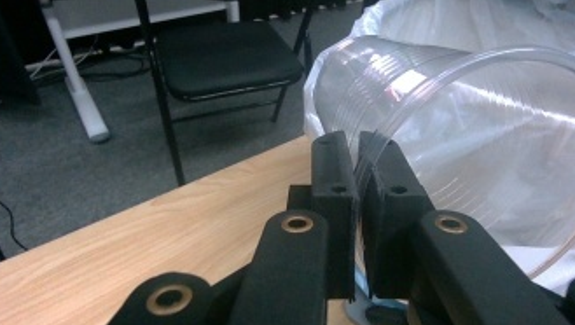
For this image, is the camera closer to pixel 254,9 or not, when compared with pixel 124,184? no
What's the 3D distance pixel 110,126 to pixel 124,184? I need it in meters. Tell me briefly. distance from pixel 110,126 to pixel 124,184 is roughly 0.35 m
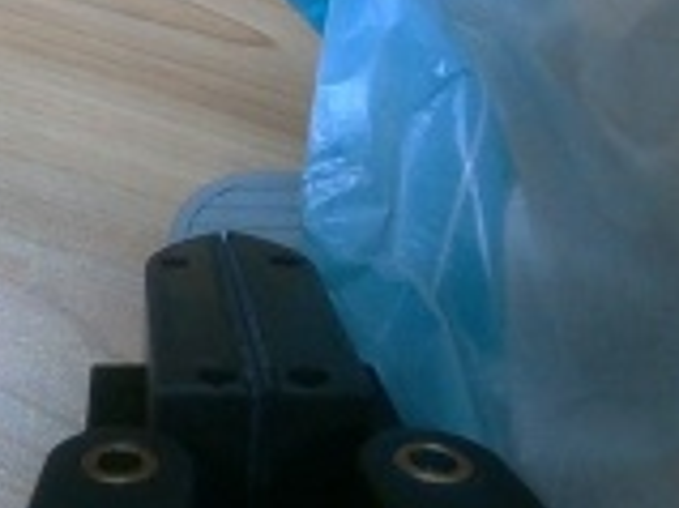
For this image, is the camera closer to pixel 339,399 or not, when compared with pixel 151,245? yes
What's the 3D distance pixel 151,245 to pixel 540,198? I need it in meters. Tell me briefly. distance from pixel 151,245 to pixel 540,198 is roughly 0.06 m
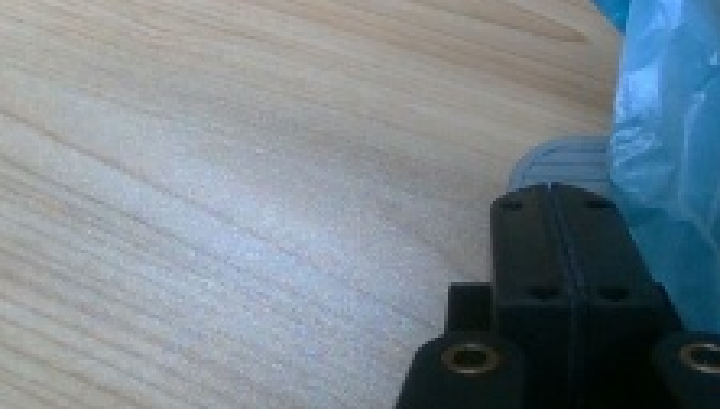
For this image, is the camera closer to pixel 494,14 or not, when compared with pixel 708,47? no
What's the 3D distance pixel 708,47 to pixel 494,14? I need it in meters. Tell me briefly. distance from pixel 708,47 to pixel 494,14 is roughly 0.07 m
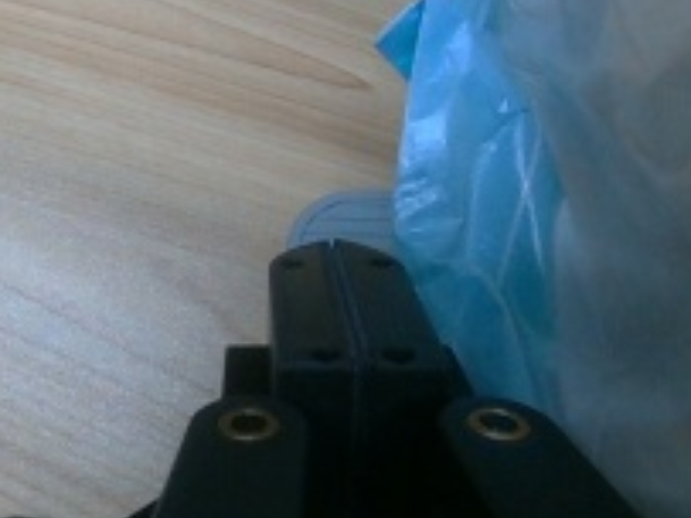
For this image, is the camera closer to pixel 5,247 or not, when compared with pixel 144,11? yes
What's the 3D distance pixel 39,168 to pixel 168,352? I need it in meters. Tell me briefly. distance from pixel 39,168 to pixel 168,352 is roughly 0.04 m
